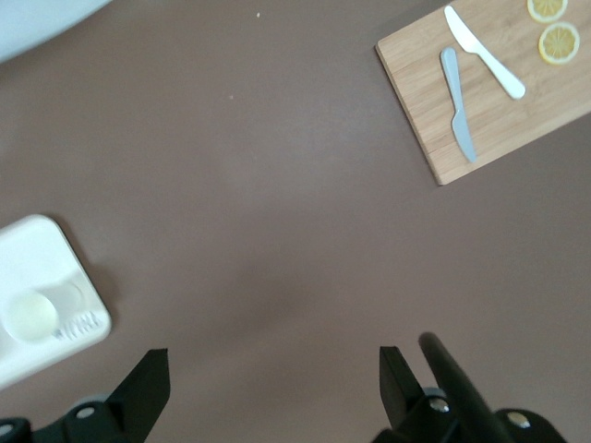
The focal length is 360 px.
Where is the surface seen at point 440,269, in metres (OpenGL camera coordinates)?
(0.234, -0.075, -0.581)

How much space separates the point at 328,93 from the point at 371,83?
68 mm

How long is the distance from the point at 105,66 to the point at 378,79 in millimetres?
415

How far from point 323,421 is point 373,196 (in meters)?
0.395

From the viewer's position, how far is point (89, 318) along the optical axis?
58.4cm

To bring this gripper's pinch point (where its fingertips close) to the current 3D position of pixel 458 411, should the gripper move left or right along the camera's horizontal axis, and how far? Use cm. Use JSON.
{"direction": "right", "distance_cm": 5.7}

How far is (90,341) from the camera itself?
1.942 feet

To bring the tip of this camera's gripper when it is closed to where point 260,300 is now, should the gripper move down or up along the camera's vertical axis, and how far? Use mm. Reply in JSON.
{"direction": "down", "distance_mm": 67}

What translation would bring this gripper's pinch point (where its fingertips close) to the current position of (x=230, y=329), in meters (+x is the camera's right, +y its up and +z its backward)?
(-0.100, -0.118, -0.428)

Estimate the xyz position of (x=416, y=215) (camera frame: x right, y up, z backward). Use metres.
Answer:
(0.191, 0.012, -0.570)

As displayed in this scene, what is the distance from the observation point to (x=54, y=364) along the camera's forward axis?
1.962ft

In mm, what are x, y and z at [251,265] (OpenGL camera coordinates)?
(-74, -69, -579)

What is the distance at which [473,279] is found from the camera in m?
0.583

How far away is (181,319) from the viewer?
0.589 meters

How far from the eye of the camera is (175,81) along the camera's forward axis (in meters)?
0.542

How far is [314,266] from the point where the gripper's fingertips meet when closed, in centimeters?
41.8

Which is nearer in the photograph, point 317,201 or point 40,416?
point 317,201

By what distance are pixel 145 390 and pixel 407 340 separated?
21.40 inches

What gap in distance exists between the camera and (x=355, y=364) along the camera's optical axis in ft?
1.969

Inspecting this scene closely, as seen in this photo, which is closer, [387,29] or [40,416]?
[387,29]

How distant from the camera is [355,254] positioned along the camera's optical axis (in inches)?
22.74

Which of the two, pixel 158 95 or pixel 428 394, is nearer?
pixel 428 394

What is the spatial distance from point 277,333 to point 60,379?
37.9 centimetres

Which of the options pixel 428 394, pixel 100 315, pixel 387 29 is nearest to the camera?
pixel 428 394

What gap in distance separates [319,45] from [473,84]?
0.240 meters

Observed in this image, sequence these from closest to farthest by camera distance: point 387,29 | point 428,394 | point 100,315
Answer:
1. point 428,394
2. point 387,29
3. point 100,315

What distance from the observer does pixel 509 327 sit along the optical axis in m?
0.594
